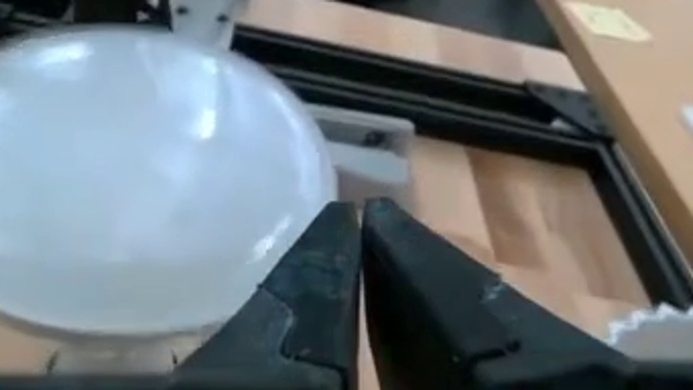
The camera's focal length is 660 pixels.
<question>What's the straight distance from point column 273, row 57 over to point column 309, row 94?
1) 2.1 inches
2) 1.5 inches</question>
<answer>1) 2.1 inches</answer>
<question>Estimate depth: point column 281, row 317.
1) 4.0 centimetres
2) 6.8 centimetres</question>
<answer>2) 6.8 centimetres</answer>
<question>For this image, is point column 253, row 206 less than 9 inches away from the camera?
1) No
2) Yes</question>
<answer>2) Yes</answer>
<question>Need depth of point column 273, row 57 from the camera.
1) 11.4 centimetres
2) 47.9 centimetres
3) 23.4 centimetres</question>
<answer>2) 47.9 centimetres</answer>
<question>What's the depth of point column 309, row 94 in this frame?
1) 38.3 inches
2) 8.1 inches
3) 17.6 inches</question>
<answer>3) 17.6 inches</answer>
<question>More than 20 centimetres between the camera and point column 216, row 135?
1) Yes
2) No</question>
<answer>2) No</answer>
